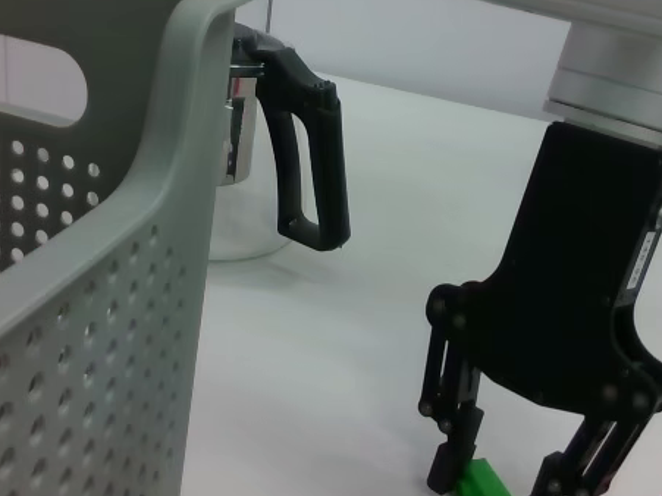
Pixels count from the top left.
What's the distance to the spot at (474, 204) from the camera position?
Roughly 613 mm.
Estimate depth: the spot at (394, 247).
Depth: 540 mm.
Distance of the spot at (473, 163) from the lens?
687 mm.
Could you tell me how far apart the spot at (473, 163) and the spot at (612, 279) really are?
Straight line: 418 mm.
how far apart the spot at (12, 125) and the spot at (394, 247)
I get 281 mm.
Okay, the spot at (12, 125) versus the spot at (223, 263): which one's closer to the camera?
That would be the spot at (12, 125).
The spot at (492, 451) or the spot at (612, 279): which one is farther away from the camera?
The spot at (492, 451) is more distant.
